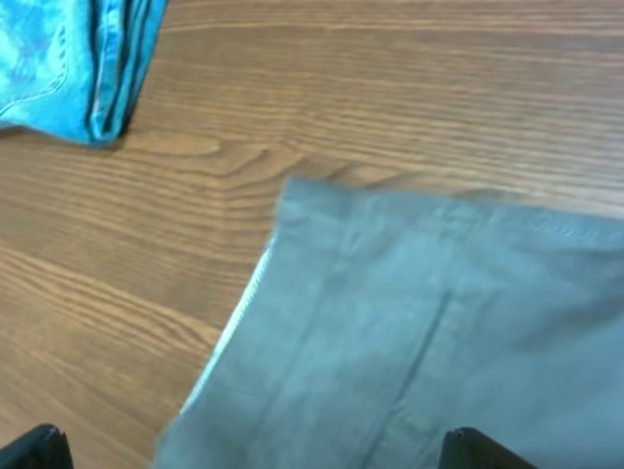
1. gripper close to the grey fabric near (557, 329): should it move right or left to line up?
Right.
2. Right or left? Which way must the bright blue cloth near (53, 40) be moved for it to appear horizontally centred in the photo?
Right.
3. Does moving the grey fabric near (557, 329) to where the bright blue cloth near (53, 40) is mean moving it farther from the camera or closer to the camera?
Farther.
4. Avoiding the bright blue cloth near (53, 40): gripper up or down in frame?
Down.
